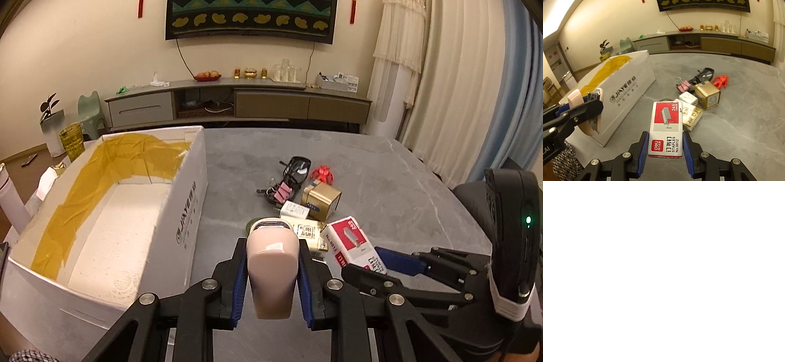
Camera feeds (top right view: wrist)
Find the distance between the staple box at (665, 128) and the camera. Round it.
~12 centimetres
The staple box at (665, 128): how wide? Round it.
~4 centimetres
